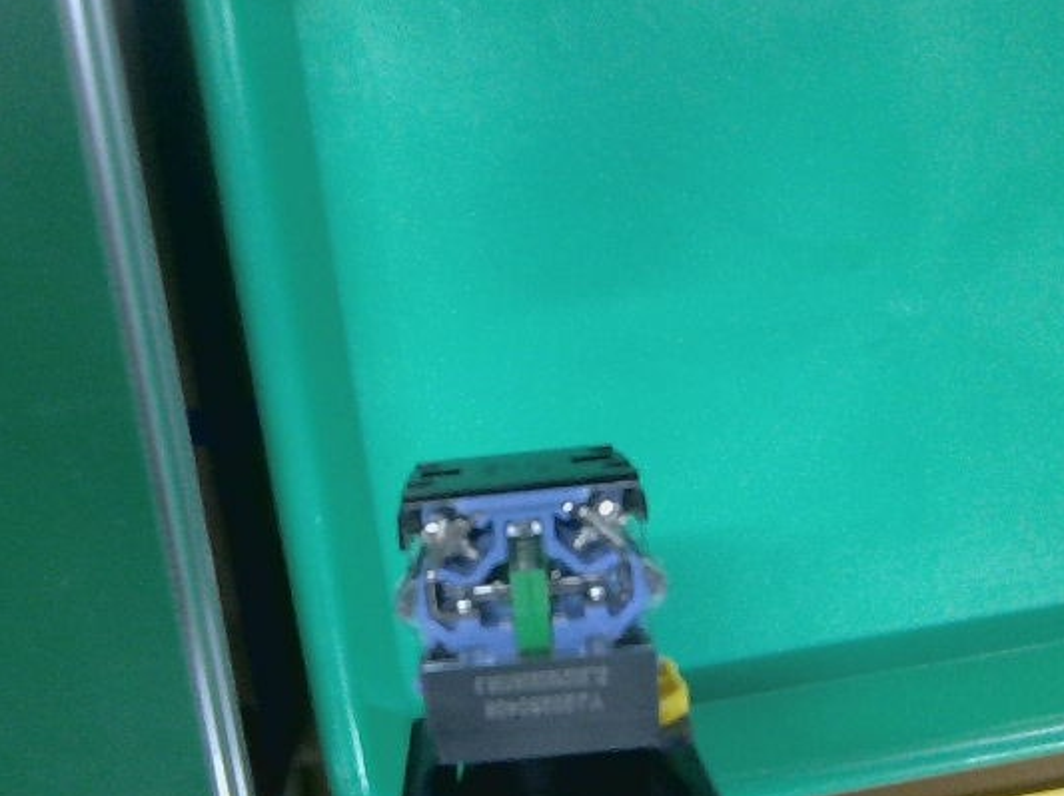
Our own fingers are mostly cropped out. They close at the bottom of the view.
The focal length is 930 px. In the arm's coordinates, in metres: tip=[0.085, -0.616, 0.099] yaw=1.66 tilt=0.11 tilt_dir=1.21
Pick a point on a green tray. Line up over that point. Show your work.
Green tray: at (757, 226)
Going straight down, the gripper lands at: (547, 774)
Offset right in the picture ≈ 0.073 m
Offset up in the picture ≈ 0.098 m
Picture right, in the arm's axes = (cos(yaw), sin(yaw)) = (cos(1.66), sin(1.66)) = (-0.089, 0.996)
Picture up, in the arm's axes = (-sin(yaw), cos(yaw)) = (-0.996, -0.089)
Move = offset right × picture right + offset up × picture up = 0.073 × (-0.089, 0.996) + 0.098 × (-0.996, -0.089) = (-0.104, 0.064) m
New position = tip + move = (0.085, -0.616) + (-0.104, 0.064) = (-0.019, -0.552) m
Distance to move = √((-0.104)² + 0.064²) = 0.122 m
Lined up before moving (within 0.02 m)? 0.122 ≥ 0.02, so no
